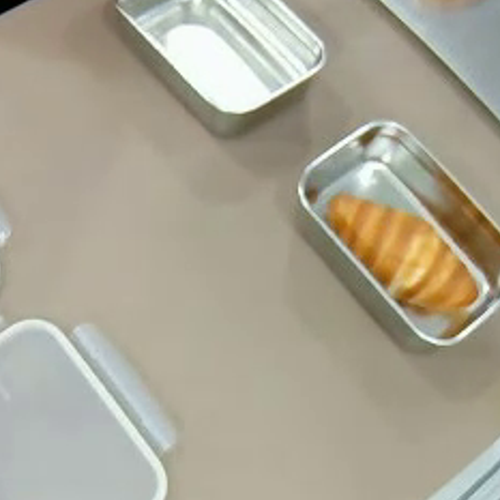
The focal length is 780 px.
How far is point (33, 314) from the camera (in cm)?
62.7
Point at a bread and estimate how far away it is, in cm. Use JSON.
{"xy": [400, 250], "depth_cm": 61.0}
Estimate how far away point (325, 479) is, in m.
0.59
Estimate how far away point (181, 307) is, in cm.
63.2
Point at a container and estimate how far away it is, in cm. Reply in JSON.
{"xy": [209, 28], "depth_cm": 71.7}
